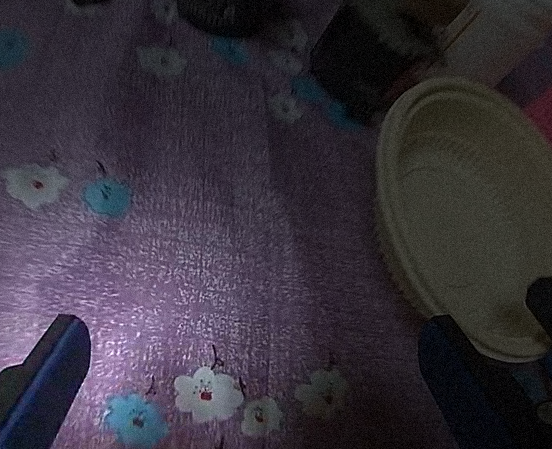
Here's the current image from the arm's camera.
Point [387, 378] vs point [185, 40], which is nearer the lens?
point [387, 378]
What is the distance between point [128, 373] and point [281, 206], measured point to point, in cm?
10.0 cm
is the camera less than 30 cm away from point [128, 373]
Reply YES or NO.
YES
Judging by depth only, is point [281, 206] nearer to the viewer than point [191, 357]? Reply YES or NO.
NO
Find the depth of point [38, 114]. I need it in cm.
17.9 cm
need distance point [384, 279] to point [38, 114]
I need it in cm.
18.1 cm
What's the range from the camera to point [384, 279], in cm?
21.3 cm
